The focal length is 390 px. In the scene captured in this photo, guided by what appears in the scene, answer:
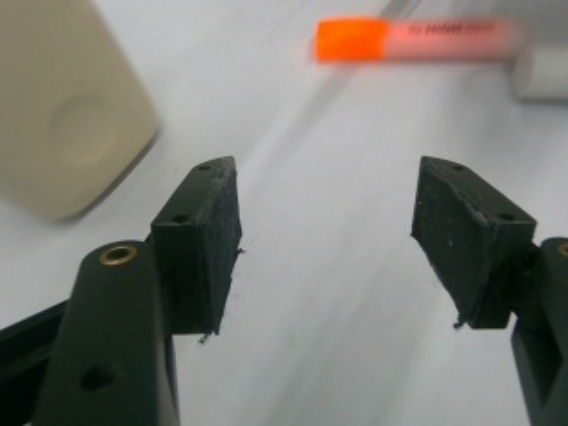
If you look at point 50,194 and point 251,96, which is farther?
point 251,96

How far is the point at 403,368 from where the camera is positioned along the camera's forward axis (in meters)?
0.149

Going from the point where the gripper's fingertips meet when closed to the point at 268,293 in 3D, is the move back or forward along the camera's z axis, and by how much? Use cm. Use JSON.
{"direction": "forward", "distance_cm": 6.3}

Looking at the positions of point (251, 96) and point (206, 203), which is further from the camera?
point (251, 96)

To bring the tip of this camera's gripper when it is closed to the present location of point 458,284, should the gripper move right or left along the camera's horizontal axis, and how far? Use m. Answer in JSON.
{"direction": "right", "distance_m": 0.029}

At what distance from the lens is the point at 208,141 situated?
21.3 cm

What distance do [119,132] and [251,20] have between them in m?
0.125

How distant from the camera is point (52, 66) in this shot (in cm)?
14.6

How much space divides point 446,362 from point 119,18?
11.44 inches

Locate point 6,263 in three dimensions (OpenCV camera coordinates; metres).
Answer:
(-0.134, 0.025, 0.193)

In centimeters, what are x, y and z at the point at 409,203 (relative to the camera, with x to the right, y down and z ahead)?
(6.0, -0.5, 18.1)

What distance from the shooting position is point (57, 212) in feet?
0.612

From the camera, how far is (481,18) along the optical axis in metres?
0.232

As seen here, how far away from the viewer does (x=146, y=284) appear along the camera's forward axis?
0.070 metres

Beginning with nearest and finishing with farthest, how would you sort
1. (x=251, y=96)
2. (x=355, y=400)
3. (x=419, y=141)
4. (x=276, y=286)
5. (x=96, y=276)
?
(x=96, y=276) < (x=355, y=400) < (x=276, y=286) < (x=419, y=141) < (x=251, y=96)

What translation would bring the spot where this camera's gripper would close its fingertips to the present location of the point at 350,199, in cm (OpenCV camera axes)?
(2.1, -0.2, 7.9)

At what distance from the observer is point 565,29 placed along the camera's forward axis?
0.721 ft

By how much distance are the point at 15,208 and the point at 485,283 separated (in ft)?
0.736

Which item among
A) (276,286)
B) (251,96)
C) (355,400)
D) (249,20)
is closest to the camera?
(355,400)

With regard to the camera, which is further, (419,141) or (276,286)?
(419,141)

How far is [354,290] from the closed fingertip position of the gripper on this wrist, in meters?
0.072

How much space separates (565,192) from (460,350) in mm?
93

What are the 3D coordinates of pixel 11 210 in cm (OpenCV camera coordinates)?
(-14.1, -0.1, 20.8)

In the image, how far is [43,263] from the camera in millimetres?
191

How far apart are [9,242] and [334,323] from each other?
0.165 meters

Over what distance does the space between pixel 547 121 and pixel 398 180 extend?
0.087 m

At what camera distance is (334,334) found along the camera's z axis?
0.520 feet
